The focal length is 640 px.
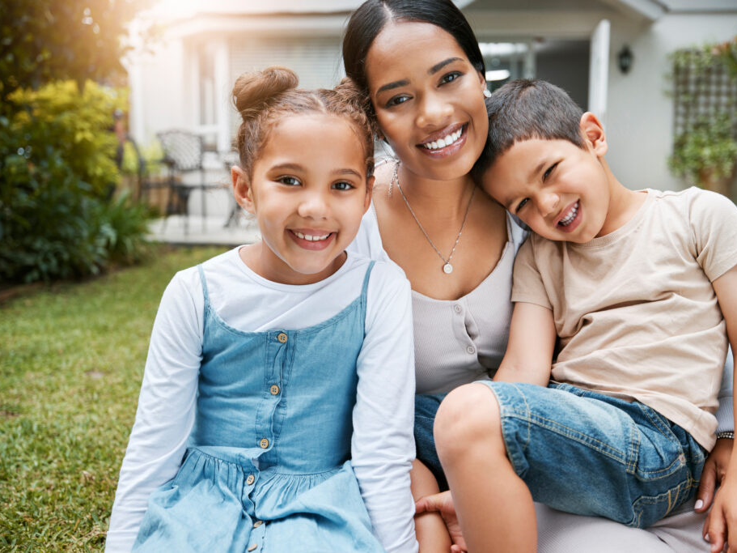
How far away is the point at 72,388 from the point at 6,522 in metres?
1.09

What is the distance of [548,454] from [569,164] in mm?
705

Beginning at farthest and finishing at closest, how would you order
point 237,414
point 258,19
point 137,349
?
point 258,19 > point 137,349 > point 237,414

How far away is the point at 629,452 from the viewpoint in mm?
1232

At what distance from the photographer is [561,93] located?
5.51 feet

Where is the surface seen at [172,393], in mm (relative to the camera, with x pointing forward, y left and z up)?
(1406, 423, -252)

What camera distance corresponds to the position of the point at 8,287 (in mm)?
4666

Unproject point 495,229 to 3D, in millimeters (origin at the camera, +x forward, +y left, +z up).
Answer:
(1834, -363, 134)

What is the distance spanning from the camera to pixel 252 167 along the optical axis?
4.80 feet

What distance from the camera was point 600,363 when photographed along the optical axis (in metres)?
1.43

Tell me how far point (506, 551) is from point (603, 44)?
7133 millimetres

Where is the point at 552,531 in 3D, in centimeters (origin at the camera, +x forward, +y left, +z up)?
(136, -39, -54)

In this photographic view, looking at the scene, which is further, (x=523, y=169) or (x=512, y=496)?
(x=523, y=169)

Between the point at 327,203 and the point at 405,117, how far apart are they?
1.20ft

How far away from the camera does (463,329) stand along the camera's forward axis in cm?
166

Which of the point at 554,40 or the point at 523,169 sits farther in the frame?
the point at 554,40

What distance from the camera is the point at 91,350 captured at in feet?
10.6

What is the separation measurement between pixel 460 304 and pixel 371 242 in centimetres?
29

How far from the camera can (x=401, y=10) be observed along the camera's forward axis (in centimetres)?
159

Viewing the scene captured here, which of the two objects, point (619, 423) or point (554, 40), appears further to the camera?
point (554, 40)

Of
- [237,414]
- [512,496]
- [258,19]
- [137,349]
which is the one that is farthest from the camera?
[258,19]

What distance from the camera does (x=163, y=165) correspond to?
9.11 m

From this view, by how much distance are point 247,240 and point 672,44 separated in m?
5.91
